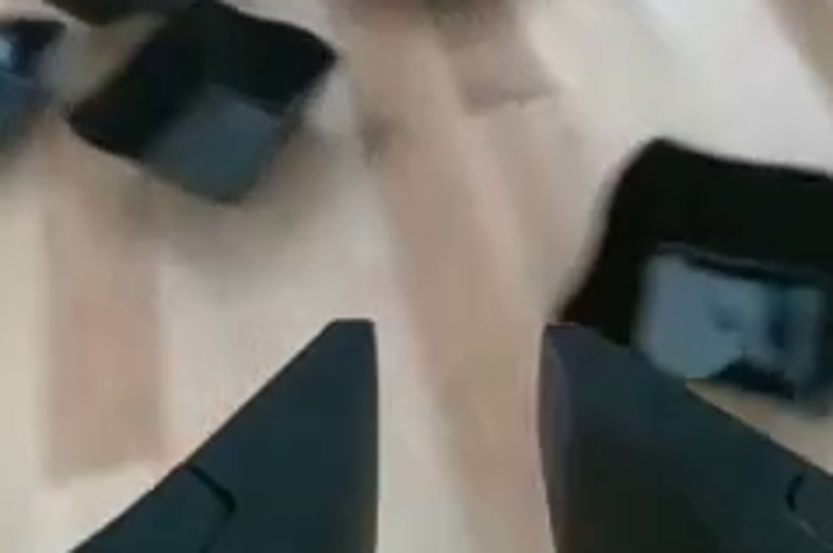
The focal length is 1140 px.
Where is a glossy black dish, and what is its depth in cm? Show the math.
Position in the image: (197, 110)
Opposite edges: (155, 172), (244, 13)
Apparent size = √((244 − 155)² + (172 − 13)²) = 182 px
Real size ≈ 7.7 cm
Distance from the camera = focal length × real size / apparent size = 1140 × 7.7 / 182 = 48.2 cm
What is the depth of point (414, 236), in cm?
42.2
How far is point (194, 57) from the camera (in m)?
0.477
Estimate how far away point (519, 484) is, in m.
0.350
